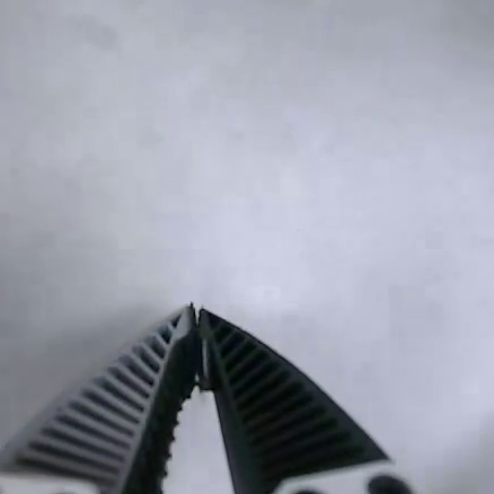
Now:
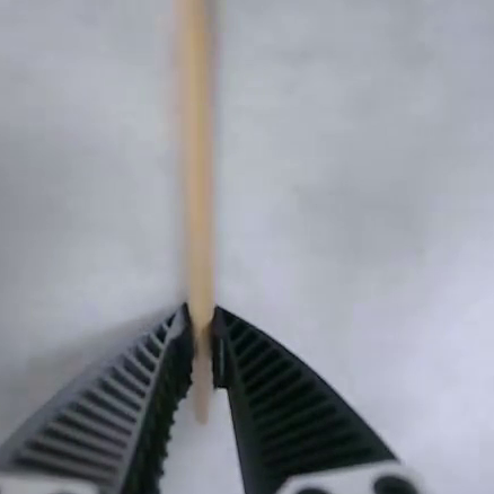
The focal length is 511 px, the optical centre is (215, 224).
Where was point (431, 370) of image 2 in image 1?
[361, 292]
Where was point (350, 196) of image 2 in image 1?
[265, 78]
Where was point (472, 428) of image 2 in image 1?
[410, 369]
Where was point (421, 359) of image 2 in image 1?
[349, 276]
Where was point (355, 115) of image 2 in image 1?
out of view
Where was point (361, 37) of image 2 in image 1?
out of view
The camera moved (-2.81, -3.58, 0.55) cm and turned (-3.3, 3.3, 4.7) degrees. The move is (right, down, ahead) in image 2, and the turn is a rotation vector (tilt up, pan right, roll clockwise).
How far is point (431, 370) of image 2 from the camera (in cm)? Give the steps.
In image 1: (361, 292)
Lens distortion: small
With the camera's turn undone = (361, 292) rotated by (3.3, -3.3, -4.7) degrees = (333, 251)
Parallax in y = 251 - 370 = -119 px
Pixels from centre = 251 - 224 = 27 px
Depth = (focal length * move down - pixels from centre * move ahead) / parallax = (511 * (-3.58) - 27 * 0.55) / (-119) = (-1829.38 - 14.85) / (-119) = -1844.23 / (-119) = 15.5 cm
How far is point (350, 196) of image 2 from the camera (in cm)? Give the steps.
In image 1: (265, 78)
Lens distortion: small
With the camera's turn undone = (265, 78) rotated by (3.3, -3.3, -4.7) degrees = (223, 44)
Parallax in y = 44 - 196 = -152 px
Pixels from centre = 44 - 224 = -180 px
Depth = (focal length * move down - pixels from centre * move ahead) / parallax = (511 * (-3.58) - (-180) * 0.55) / (-152) = (-1829.38 - (-99)) / (-152) = -1730.38 / (-152) = 11.4 cm
